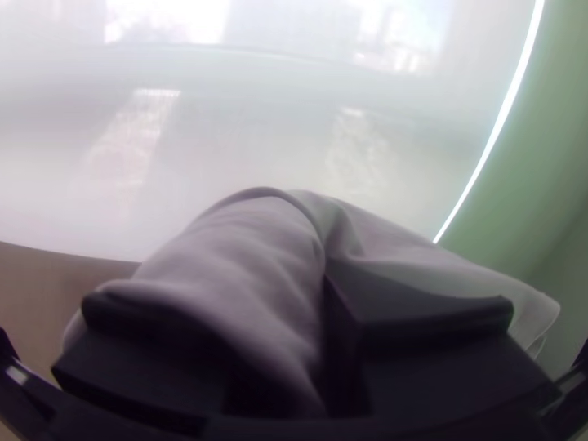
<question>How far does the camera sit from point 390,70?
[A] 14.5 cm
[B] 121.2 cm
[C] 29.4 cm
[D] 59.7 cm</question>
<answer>C</answer>
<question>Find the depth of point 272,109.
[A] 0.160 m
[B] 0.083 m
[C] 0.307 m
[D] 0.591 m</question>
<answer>C</answer>
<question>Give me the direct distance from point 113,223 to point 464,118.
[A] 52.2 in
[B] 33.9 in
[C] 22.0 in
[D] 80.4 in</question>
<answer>C</answer>
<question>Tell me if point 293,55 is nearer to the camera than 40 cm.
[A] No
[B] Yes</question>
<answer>B</answer>
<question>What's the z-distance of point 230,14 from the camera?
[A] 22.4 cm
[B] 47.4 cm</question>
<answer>A</answer>
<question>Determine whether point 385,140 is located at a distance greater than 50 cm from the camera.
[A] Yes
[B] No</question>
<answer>B</answer>
